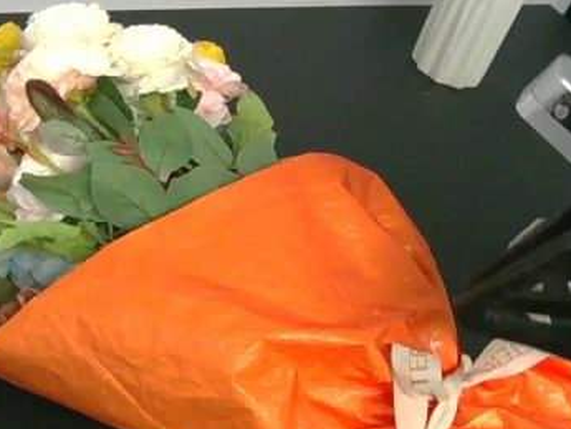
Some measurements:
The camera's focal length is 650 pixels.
Is the point at (503, 393) nearer to the camera than the point at (446, 63), or the other way round?
The point at (503, 393)
How far are the cream ribbon located at (424, 383) and the bouquet located at (239, 325) from each other?
101 millimetres
Who's closer to the camera, the bouquet located at (239, 325) or the point at (323, 126)?
The bouquet located at (239, 325)
Which one's nearer, the point at (255, 249) or the point at (292, 48)?
The point at (255, 249)
Tell me if the point at (411, 386) is beyond 700 millimetres from the camera. (Y/N)
N
Compute the depth of the cream ribbon located at (424, 383) in camera coordinates.
335 millimetres
